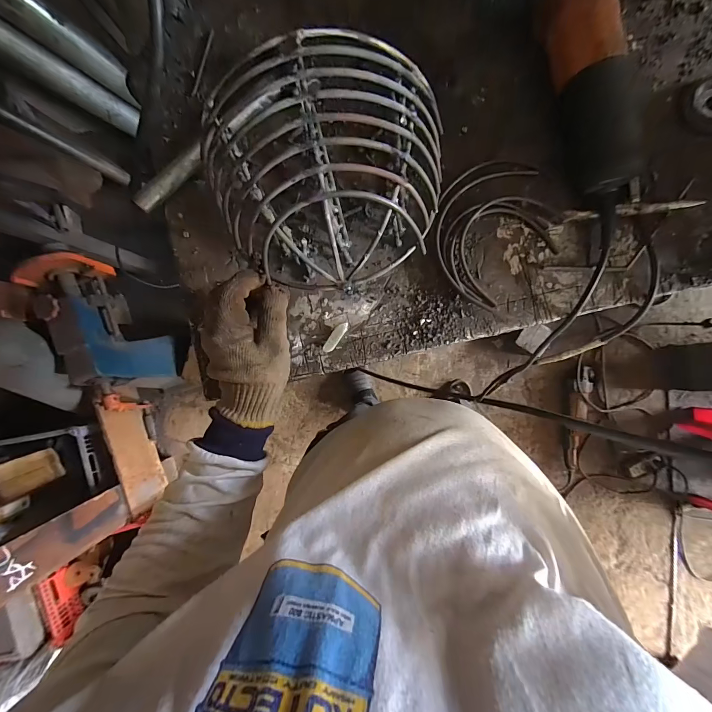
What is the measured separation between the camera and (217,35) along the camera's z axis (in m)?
0.404

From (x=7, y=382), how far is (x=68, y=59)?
0.782 meters

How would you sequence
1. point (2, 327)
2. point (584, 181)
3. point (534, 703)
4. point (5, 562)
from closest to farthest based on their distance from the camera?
point (534, 703) → point (584, 181) → point (5, 562) → point (2, 327)

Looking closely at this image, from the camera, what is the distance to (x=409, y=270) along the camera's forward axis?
1.292ft

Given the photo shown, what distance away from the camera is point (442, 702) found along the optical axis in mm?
151

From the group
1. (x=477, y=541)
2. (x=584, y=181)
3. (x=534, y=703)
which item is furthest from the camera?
(x=584, y=181)

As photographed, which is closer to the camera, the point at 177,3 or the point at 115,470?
the point at 177,3

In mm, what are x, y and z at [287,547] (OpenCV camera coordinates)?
(-44, 123, 221)

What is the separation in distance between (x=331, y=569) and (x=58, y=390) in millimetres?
1176

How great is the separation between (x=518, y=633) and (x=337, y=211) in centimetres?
35.1

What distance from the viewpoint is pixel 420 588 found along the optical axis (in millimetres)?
211

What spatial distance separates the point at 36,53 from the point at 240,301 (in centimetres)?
96.2

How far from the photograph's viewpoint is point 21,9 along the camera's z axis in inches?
26.33

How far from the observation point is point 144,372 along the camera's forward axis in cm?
108.2

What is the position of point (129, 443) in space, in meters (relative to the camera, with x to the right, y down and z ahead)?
(-0.756, 0.291, 1.150)

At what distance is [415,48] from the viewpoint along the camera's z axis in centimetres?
39.0

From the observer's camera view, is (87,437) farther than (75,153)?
Yes

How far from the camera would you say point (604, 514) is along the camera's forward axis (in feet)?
3.997

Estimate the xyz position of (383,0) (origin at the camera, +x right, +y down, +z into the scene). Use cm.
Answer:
(3.3, -40.7, 39.0)

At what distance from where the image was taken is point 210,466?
12.56 inches

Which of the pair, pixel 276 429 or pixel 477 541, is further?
pixel 276 429

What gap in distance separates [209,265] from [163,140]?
16.1 cm

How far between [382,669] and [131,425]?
125.6 centimetres
